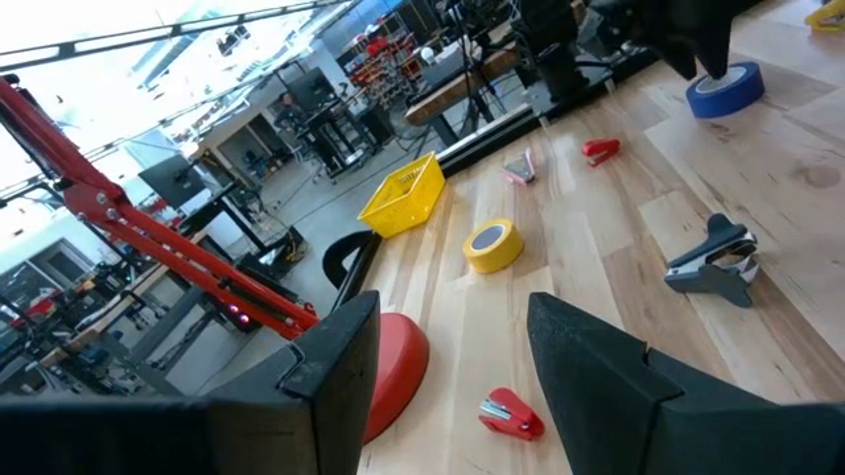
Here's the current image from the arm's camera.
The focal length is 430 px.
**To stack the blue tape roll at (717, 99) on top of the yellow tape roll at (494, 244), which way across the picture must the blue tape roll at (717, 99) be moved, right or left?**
Left.

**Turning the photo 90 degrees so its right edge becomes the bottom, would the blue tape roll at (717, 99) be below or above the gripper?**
Below.

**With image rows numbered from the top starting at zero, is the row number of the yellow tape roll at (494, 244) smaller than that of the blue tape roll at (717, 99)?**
No.

